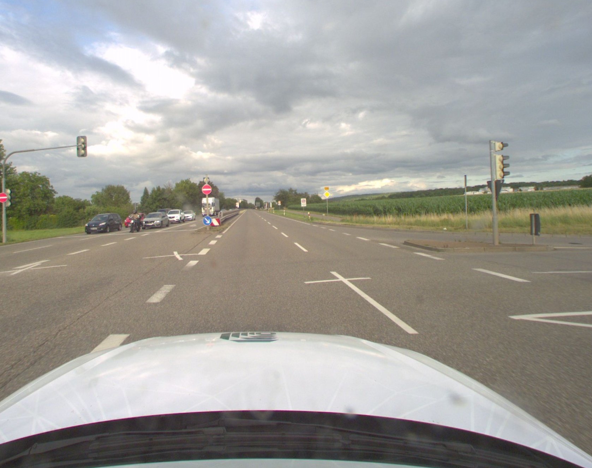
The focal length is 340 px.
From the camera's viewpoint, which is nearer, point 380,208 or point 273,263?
point 273,263

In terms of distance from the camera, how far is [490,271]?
889 centimetres

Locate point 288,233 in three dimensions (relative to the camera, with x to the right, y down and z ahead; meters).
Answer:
(-0.56, -0.07, 20.86)

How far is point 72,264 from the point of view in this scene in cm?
976

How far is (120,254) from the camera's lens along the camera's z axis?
1160 centimetres

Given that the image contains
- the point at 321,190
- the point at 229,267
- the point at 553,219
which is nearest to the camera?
the point at 229,267

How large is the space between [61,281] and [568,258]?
13.6 m

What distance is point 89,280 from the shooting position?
23.9 feet

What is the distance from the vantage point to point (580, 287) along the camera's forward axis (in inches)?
289

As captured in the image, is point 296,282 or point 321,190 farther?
point 321,190

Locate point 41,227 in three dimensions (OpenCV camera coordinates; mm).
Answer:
(-57967, -1147, 70112)

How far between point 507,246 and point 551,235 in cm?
772

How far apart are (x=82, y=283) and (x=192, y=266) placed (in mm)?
2758

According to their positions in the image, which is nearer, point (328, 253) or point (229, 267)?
point (229, 267)

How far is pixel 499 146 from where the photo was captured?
13.2m

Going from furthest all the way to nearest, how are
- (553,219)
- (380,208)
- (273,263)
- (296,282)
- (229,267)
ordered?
(380,208) → (553,219) → (273,263) → (229,267) → (296,282)

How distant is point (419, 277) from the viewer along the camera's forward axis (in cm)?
805

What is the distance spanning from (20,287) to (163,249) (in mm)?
6234

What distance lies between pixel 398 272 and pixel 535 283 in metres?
2.47

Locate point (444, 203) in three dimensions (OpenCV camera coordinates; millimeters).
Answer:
(15852, -3448, 40401)

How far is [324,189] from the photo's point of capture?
32.5 metres

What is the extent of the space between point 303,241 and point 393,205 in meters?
28.8

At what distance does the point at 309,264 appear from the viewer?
9.67 metres
